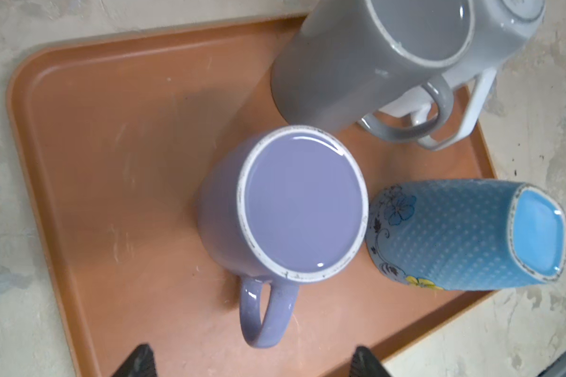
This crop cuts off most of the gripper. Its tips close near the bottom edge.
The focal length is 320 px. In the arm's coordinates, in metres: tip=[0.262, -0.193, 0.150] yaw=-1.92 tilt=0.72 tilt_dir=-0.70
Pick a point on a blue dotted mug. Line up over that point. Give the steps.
Blue dotted mug: at (457, 234)
Spot straight below the gripper: (195, 301)
Error right in the image ~ 0.150 m
Error up in the image ~ 0.041 m
Image right, in the arm's axes = (cos(yaw), sin(yaw)) = (cos(-1.92), sin(-1.92)) = (-0.342, -0.940)
Image up, in the arm's axes = (-sin(yaw), cos(yaw)) = (0.940, -0.342)
Move = error right * image right + error up * image up = 0.150 * (-0.342, -0.940) + 0.041 * (0.940, -0.342) = (-0.013, -0.155) m
New position = tip + move = (0.262, -0.193) + (-0.013, -0.155) = (0.249, -0.348) m
Length of the move = sqrt((-0.013)**2 + (-0.155)**2) = 0.156 m
Lined up already (within 0.02 m)? 0.156 >= 0.02, so no
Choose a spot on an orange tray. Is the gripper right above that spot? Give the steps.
Orange tray: at (114, 131)
Spot straight below the gripper: (195, 301)
Error right in the image ~ -0.059 m
Error up in the image ~ 0.107 m
Image right, in the arm's axes = (cos(yaw), sin(yaw)) = (cos(-1.92), sin(-1.92)) = (-0.342, -0.940)
Image up, in the arm's axes = (-sin(yaw), cos(yaw)) = (0.940, -0.342)
Move = error right * image right + error up * image up = -0.059 * (-0.342, -0.940) + 0.107 * (0.940, -0.342) = (0.121, 0.019) m
New position = tip + move = (0.262, -0.193) + (0.121, 0.019) = (0.383, -0.174) m
Length of the move = sqrt(0.121**2 + 0.019**2) = 0.122 m
Lined up (within 0.02 m)? 0.122 >= 0.02, so no
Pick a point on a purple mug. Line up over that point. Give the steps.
Purple mug: at (303, 204)
Spot straight below the gripper: (195, 301)
Error right in the image ~ 0.041 m
Error up in the image ~ 0.053 m
Image right, in the arm's axes = (cos(yaw), sin(yaw)) = (cos(-1.92), sin(-1.92)) = (-0.342, -0.940)
Image up, in the arm's axes = (-sin(yaw), cos(yaw)) = (0.940, -0.342)
Move = error right * image right + error up * image up = 0.041 * (-0.342, -0.940) + 0.053 * (0.940, -0.342) = (0.036, -0.057) m
New position = tip + move = (0.262, -0.193) + (0.036, -0.057) = (0.298, -0.250) m
Length of the move = sqrt(0.036**2 + (-0.057)**2) = 0.067 m
Lined up already (within 0.02 m)? 0.067 >= 0.02, so no
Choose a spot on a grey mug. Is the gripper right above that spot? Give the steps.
Grey mug: at (359, 57)
Spot straight below the gripper: (195, 301)
Error right in the image ~ 0.070 m
Error up in the image ~ 0.127 m
Image right, in the arm's axes = (cos(yaw), sin(yaw)) = (cos(-1.92), sin(-1.92)) = (-0.342, -0.940)
Image up, in the arm's axes = (-sin(yaw), cos(yaw)) = (0.940, -0.342)
Move = error right * image right + error up * image up = 0.070 * (-0.342, -0.940) + 0.127 * (0.940, -0.342) = (0.095, -0.109) m
New position = tip + move = (0.262, -0.193) + (0.095, -0.109) = (0.357, -0.302) m
Length of the move = sqrt(0.095**2 + (-0.109)**2) = 0.145 m
Lined up (within 0.02 m)? 0.145 >= 0.02, so no
